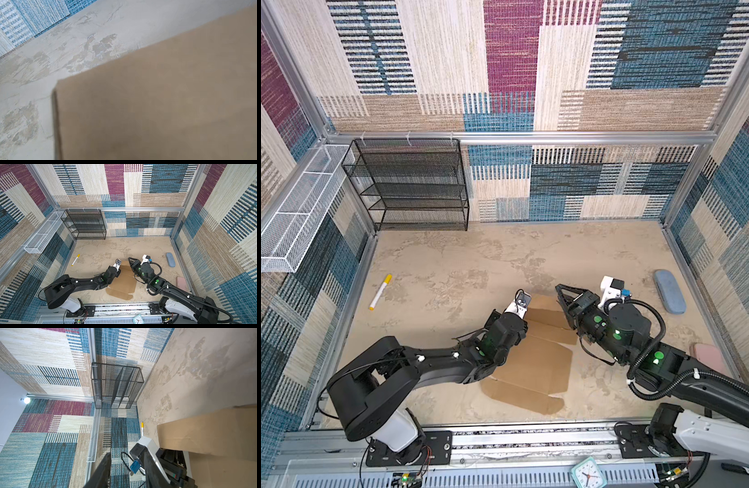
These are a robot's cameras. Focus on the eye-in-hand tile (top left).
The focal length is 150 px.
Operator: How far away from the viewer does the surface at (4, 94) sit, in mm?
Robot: ~289 mm.
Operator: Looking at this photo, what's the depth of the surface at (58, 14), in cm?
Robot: ~44.9 cm.
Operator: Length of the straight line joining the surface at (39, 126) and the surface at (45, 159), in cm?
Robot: ~5.8 cm.
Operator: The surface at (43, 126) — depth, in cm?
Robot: ~22.5 cm.
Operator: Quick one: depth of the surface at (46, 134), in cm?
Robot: ~21.6 cm.
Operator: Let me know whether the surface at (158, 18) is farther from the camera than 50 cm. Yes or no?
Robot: No.
